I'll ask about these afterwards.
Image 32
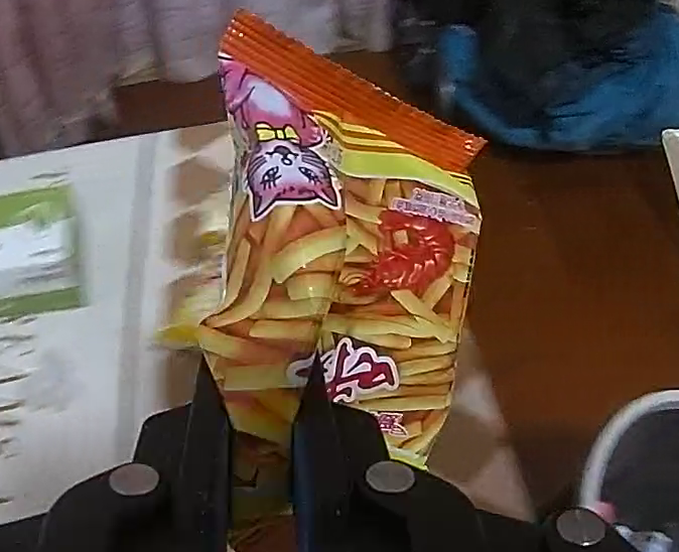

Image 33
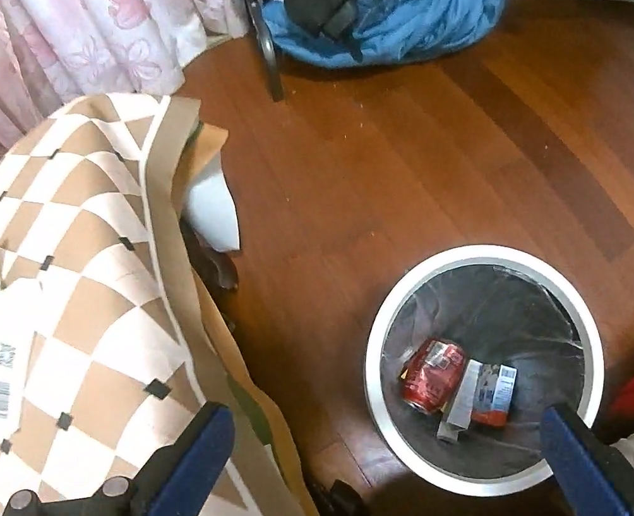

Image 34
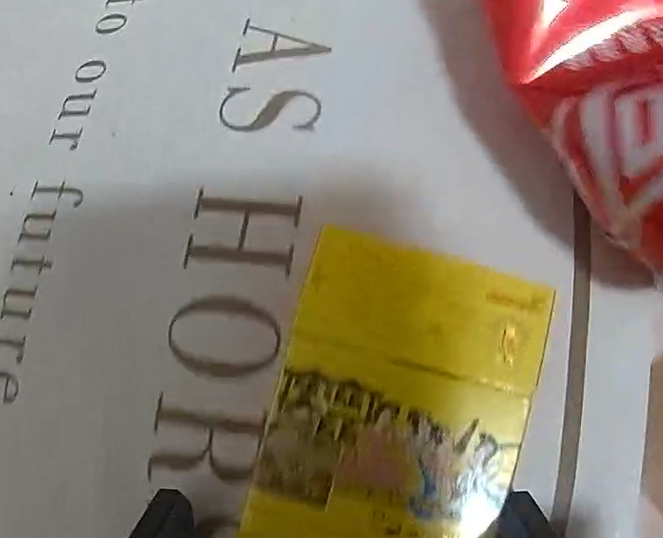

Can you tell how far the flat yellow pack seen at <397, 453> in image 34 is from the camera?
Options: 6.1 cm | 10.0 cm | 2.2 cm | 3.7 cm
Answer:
10.0 cm
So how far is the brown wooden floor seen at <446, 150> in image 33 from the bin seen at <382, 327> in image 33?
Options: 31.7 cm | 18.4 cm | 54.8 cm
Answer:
54.8 cm
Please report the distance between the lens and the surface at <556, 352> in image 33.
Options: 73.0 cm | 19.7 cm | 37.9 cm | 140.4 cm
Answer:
37.9 cm
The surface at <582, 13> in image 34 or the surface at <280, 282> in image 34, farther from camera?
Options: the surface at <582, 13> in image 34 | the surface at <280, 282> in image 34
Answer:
the surface at <280, 282> in image 34
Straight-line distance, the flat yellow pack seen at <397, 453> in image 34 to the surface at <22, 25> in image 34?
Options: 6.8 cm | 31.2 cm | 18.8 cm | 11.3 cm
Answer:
18.8 cm
